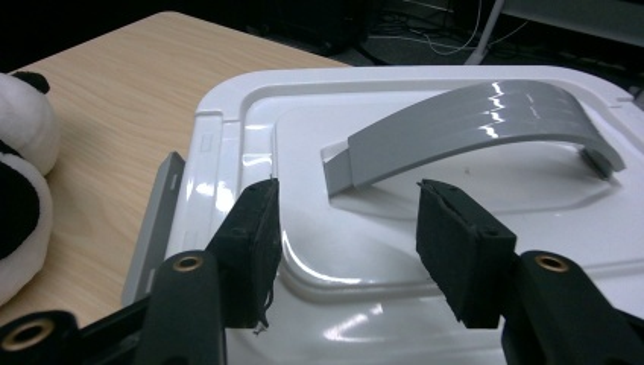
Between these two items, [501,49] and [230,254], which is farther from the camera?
[501,49]

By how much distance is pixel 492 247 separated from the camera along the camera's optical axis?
0.070m

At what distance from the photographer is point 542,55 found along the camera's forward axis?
74.08 inches

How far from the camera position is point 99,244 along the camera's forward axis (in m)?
0.257

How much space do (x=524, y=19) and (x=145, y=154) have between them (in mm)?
1956

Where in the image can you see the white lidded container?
[230, 137]

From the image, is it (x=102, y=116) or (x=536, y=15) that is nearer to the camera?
(x=102, y=116)

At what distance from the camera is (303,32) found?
1747mm

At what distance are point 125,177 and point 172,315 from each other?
0.990 feet

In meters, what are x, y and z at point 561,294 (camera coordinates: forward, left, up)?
(0.057, -0.042, -0.019)

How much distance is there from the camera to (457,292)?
7.8cm

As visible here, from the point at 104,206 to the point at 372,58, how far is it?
66.94 inches

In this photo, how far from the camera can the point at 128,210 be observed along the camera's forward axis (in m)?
0.281

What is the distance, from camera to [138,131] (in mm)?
350

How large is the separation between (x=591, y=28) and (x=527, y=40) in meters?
0.413

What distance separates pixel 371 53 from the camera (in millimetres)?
1794

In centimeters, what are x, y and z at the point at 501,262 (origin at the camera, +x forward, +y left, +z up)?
(7.0, -3.9, -1.7)

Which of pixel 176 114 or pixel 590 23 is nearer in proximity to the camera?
pixel 176 114
